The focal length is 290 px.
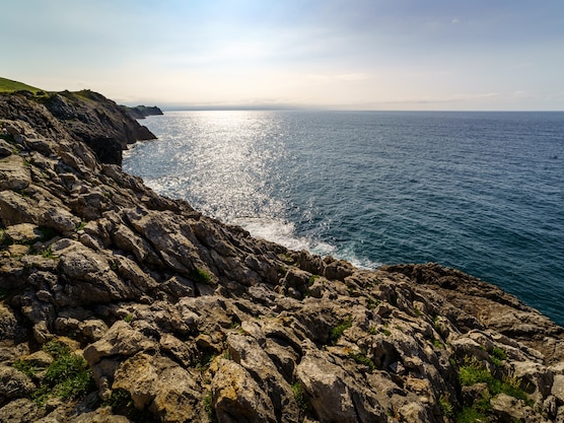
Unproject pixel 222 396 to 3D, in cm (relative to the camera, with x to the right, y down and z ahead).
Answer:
(-210, 659, 1044)

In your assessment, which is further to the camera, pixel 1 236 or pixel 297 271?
pixel 297 271

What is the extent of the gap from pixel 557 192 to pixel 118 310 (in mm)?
94600

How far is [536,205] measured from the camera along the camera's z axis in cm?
6202

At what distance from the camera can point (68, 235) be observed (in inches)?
798

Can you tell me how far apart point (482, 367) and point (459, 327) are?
11.5 metres

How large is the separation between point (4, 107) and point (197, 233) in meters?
48.3

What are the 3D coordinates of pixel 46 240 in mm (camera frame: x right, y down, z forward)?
(-15294, 1923, 19301)

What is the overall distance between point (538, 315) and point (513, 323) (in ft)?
11.0

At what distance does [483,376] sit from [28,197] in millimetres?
34393

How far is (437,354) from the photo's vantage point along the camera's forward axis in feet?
60.4

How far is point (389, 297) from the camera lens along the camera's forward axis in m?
26.5

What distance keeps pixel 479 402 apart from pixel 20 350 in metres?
22.9

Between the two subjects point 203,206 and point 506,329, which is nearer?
point 506,329

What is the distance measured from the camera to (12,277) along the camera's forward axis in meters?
15.7

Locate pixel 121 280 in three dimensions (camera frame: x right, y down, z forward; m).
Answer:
(-9.88, 4.26, 18.18)

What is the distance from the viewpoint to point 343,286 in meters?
27.3

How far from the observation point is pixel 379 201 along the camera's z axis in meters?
68.2

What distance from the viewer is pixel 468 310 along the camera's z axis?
33.9m

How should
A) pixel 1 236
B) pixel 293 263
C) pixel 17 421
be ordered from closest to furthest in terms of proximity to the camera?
pixel 17 421 → pixel 1 236 → pixel 293 263

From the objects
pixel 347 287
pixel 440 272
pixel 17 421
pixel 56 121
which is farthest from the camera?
pixel 56 121

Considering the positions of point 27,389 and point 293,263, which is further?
point 293,263

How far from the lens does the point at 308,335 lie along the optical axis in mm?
17350
